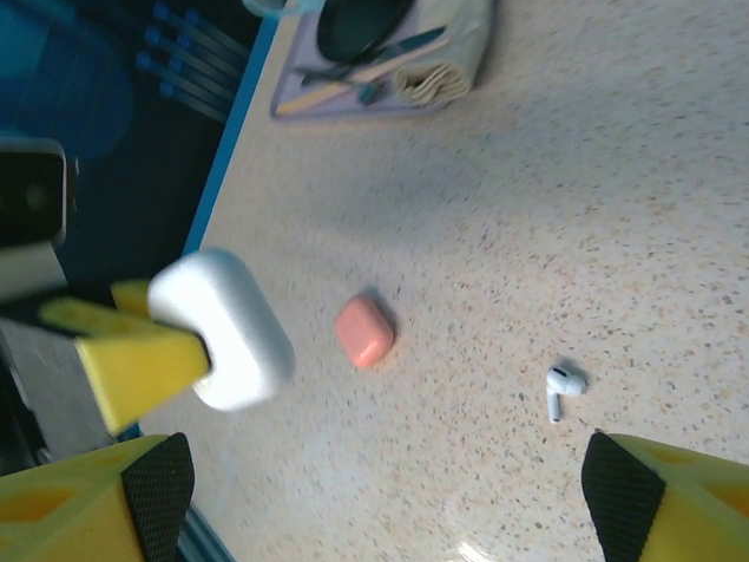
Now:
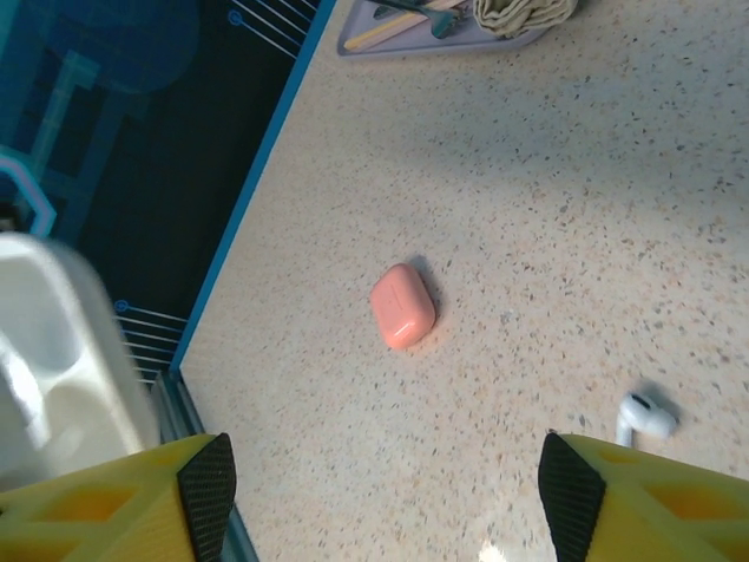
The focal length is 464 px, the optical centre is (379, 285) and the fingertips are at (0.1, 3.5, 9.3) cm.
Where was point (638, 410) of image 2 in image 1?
[559, 379]
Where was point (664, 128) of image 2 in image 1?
[547, 171]
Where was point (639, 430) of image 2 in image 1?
[562, 393]
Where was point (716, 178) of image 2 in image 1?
[586, 206]
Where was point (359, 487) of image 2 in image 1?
[345, 493]
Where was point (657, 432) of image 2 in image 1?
[574, 393]
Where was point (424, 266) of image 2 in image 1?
[377, 295]
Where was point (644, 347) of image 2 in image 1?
[557, 333]
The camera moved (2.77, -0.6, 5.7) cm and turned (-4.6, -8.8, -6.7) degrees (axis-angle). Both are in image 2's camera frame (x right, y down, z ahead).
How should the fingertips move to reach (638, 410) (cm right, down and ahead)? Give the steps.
Match in image 1: (559, 379)
Lens distortion: small
Corrected for the turn = (559, 379) rotated by (4.6, 8.8, 6.7) degrees = (632, 372)
Shift in y = 372 - 410 = -38 px
Pixels from centre = 372 - 285 = 87 px
Depth = (focal length × move down - pixels from centre × move ahead) / shift = (464 × (-0.6) - 87 × 5.7) / (-38) = (-278.4 - 495.9) / (-38) = -774.3 / (-38) = 20.4 cm
Right of the camera ≈ 11.6 cm
Down from the camera ≈ 5.5 cm
Offset = (right, down, depth) - fingertips = (11.6, 5.5, 20.4) - (0.1, 3.5, 9.3) = (11.5, 2.0, 11.1) cm
Is that point where the fingertips would close? no
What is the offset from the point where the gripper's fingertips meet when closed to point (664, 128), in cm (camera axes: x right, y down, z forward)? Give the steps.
Match in image 1: (547, 171)
Lens distortion: small, but the parallax is too slight for a reliable depth
Depth by eye ≈ 23.6 cm
Right of the camera ≈ 14.7 cm
Down from the camera ≈ -8.1 cm
Offset = (right, down, depth) - fingertips = (14.7, -8.1, 23.6) - (0.1, 3.5, 9.3) = (14.6, -11.6, 14.3) cm
Is that point where the fingertips would close? no
